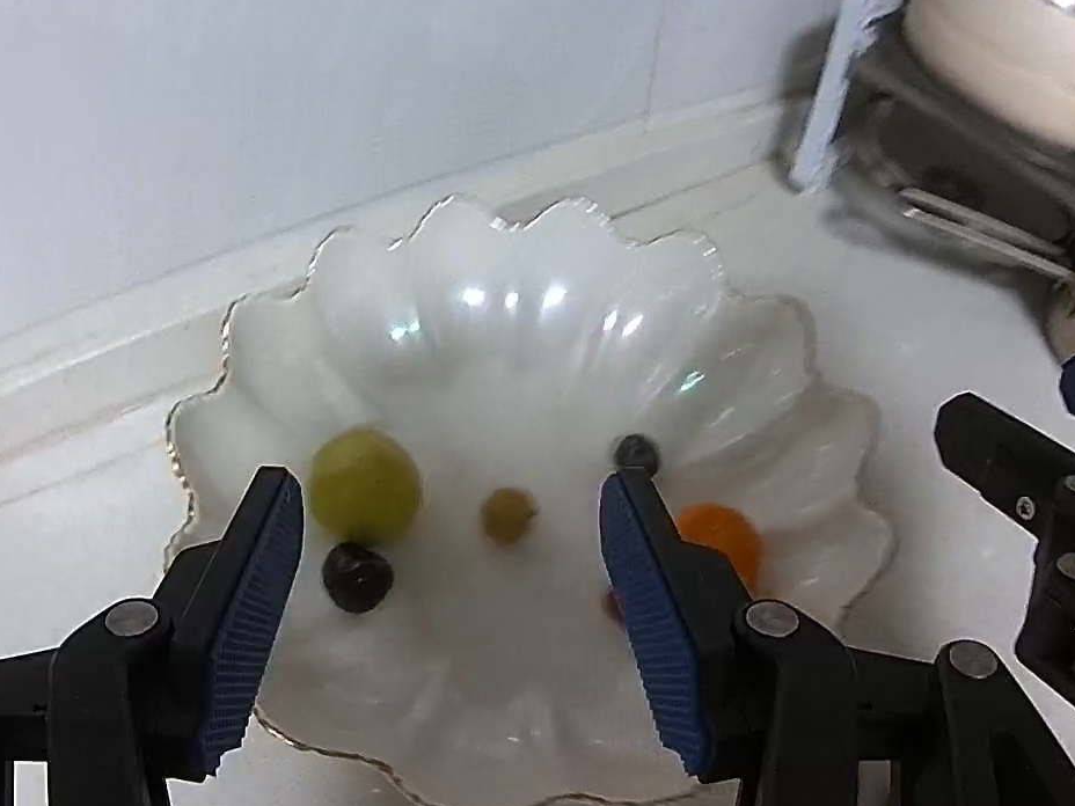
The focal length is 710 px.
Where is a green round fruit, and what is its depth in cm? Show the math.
Position in the image: (365, 484)
Edge pixels: (364, 427), (364, 543)
Apparent size = 543 − 427 = 116 px
Real size ≈ 4.7 cm
Distance from the camera = focal length × real size / apparent size = 710 × 4.7 / 116 = 28.8 cm
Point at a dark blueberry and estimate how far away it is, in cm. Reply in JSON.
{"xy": [358, 578], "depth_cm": 25.6}
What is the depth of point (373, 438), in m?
0.283
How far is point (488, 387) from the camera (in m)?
0.349
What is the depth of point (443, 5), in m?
0.315
